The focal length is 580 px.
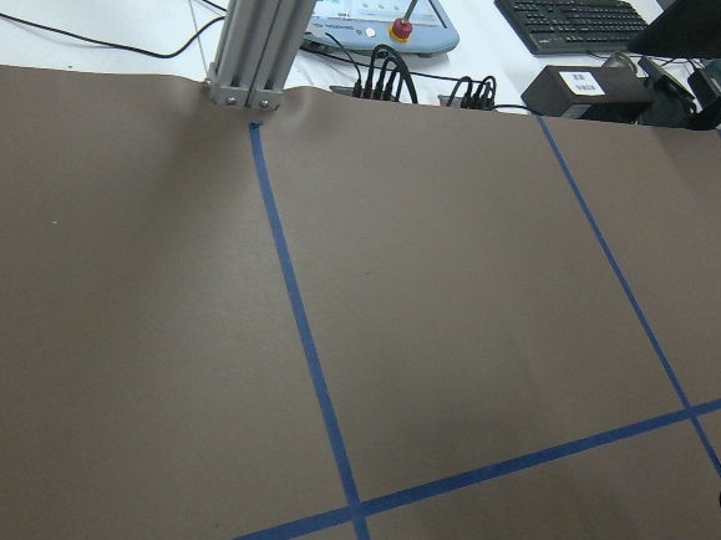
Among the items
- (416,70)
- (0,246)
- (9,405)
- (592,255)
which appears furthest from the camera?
(416,70)

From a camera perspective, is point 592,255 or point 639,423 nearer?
point 639,423

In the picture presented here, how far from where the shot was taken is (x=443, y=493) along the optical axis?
1.472ft

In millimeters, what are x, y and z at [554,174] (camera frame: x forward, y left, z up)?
(680, -229, 112)

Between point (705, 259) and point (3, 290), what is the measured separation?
74.8cm

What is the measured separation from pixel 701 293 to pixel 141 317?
24.52 inches

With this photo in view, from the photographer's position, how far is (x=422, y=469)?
452mm

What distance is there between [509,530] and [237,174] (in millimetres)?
371

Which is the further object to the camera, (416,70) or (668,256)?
(416,70)

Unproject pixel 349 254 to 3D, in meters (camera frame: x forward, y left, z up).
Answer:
(0.517, 0.010, 0.014)

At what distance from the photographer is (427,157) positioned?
61.2 centimetres

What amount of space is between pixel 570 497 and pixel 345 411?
0.21m

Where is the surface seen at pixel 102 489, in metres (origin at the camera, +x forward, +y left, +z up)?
(0.364, 0.162, -0.138)

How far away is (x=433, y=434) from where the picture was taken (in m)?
0.47

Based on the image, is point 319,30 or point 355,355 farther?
point 319,30

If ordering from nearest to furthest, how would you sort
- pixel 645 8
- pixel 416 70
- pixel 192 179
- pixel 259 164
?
pixel 192 179, pixel 259 164, pixel 416 70, pixel 645 8

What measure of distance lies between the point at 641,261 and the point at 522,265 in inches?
6.97

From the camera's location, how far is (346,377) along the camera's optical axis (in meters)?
0.46

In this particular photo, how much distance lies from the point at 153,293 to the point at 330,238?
0.525ft

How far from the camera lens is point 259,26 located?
0.48 m

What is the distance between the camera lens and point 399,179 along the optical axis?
1.909 feet

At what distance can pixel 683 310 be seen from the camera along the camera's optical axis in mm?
657

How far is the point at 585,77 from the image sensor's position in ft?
2.83
